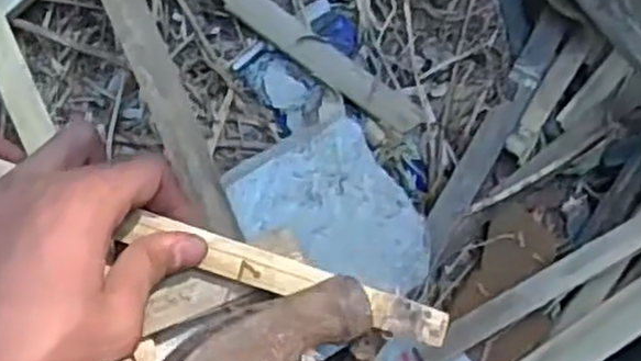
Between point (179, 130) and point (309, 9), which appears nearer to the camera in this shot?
point (179, 130)

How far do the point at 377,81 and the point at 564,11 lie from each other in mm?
131

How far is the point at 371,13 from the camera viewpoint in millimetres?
489

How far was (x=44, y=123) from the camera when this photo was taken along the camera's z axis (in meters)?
0.358

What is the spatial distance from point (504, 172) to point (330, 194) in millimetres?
169

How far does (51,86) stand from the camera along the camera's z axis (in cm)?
41.7

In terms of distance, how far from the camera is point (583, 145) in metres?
0.536

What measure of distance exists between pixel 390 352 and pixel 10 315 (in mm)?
262

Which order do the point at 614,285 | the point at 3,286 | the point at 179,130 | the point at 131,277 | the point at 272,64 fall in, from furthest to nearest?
the point at 614,285, the point at 272,64, the point at 179,130, the point at 131,277, the point at 3,286

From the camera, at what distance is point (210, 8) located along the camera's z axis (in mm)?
449

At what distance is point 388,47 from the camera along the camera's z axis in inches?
19.76

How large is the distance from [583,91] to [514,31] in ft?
0.216

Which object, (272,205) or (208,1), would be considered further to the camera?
(208,1)

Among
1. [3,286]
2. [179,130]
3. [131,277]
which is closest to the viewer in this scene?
[3,286]

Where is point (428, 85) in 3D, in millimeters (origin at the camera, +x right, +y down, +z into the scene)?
(67, -61, 511)

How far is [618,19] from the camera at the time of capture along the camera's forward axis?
1.664ft

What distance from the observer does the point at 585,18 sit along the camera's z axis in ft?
1.665

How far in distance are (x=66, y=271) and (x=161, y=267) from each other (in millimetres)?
56

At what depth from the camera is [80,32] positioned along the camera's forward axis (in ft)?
1.394

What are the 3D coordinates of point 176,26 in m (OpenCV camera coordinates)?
(-0.082, -0.088, 0.441)

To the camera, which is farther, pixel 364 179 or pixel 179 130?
pixel 364 179

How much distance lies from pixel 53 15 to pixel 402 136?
8.68 inches

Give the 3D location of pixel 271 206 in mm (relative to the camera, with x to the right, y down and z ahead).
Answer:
(-25, 13, 396)
